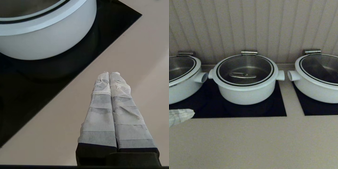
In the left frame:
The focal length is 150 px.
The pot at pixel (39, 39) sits 320 millimetres from the camera.
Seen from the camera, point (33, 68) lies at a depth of 389 millimetres.
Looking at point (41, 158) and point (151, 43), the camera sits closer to point (41, 158).
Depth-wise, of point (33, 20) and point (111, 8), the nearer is point (33, 20).
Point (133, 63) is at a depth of 365 millimetres.
